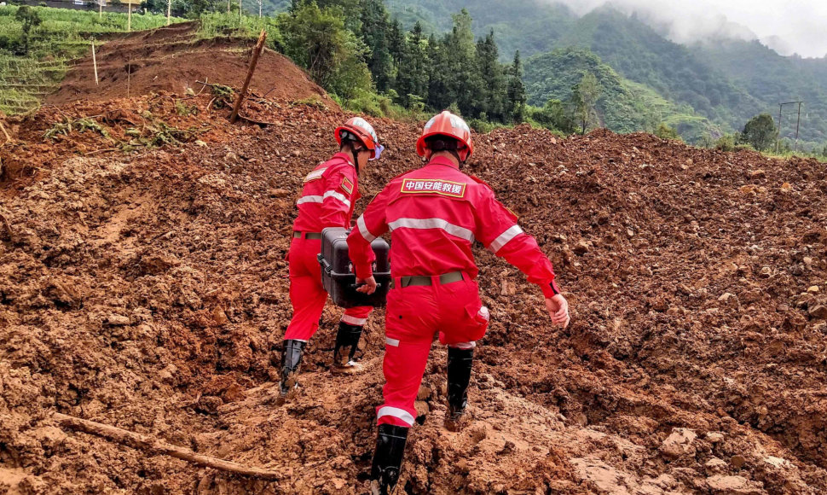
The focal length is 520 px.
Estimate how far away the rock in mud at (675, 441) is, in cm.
326.4
